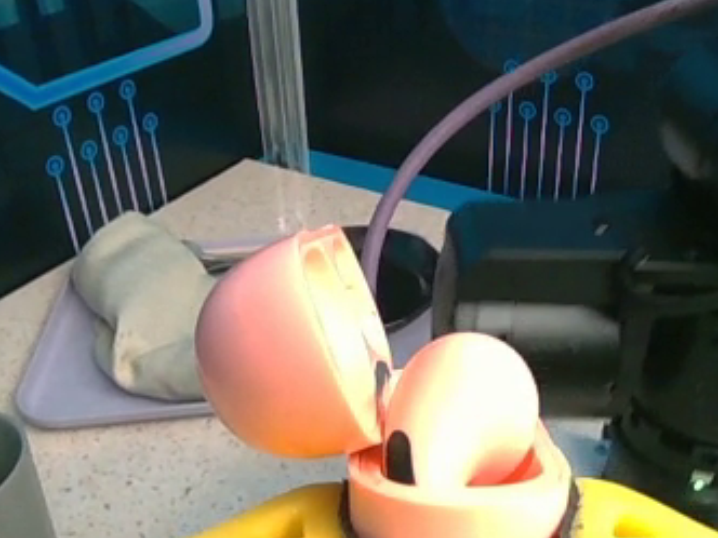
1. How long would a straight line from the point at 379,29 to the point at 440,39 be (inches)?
2.8 in
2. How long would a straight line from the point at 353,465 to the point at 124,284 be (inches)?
23.8 in
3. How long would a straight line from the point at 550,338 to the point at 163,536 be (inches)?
13.1 in
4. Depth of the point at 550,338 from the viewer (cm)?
Close to 25.0 cm.
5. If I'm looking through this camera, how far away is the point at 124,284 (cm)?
Somewhere near 65.8 cm.
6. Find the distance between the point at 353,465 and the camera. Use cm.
The camera is 7.9 cm from the point at 353,465.
